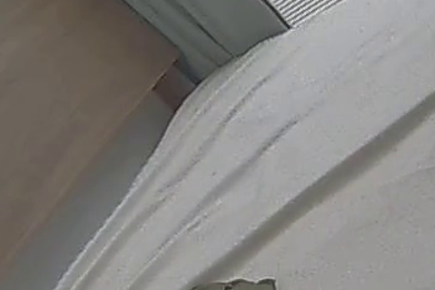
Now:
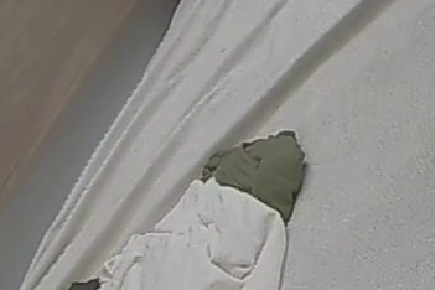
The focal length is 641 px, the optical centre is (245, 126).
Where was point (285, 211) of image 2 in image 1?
out of view
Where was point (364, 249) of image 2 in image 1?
out of view
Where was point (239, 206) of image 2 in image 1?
out of view
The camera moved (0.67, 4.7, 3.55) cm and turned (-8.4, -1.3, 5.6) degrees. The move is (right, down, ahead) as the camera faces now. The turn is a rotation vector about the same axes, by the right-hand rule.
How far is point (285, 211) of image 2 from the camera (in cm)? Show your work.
Match in image 1: out of view, so can't triangulate
Estimated depth ~ 51.6 cm
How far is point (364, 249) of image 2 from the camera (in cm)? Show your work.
Match in image 1: out of view, so can't triangulate
Estimated depth ~ 41.6 cm
